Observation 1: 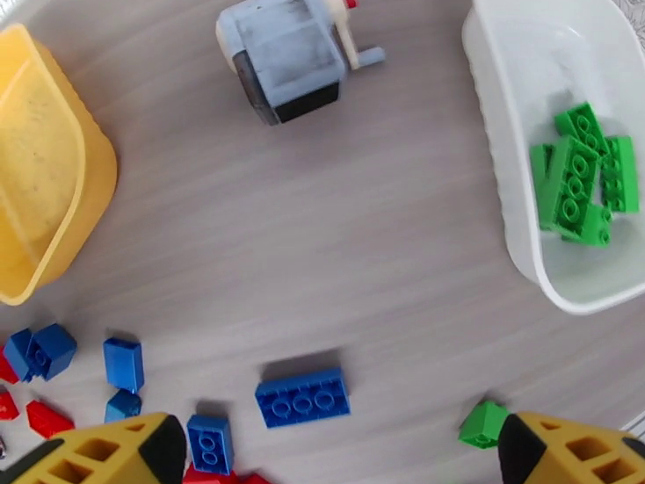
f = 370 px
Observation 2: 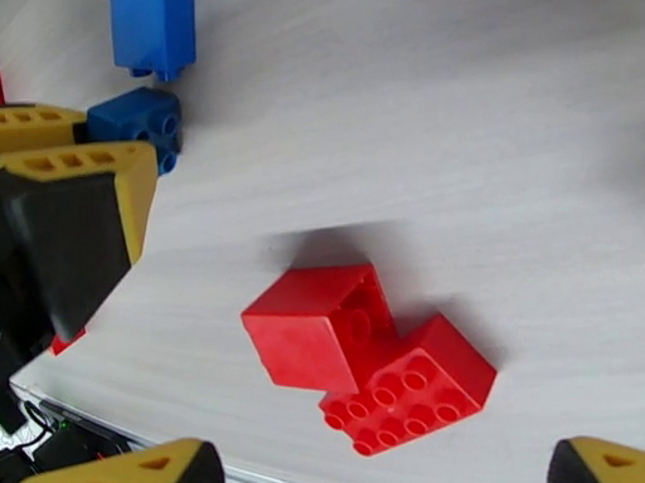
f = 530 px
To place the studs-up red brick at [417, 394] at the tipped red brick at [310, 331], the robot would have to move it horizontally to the left in the image.
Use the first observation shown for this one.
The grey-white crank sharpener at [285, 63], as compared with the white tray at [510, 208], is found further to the left in the image.
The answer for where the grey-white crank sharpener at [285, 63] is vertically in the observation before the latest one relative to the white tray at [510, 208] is up.
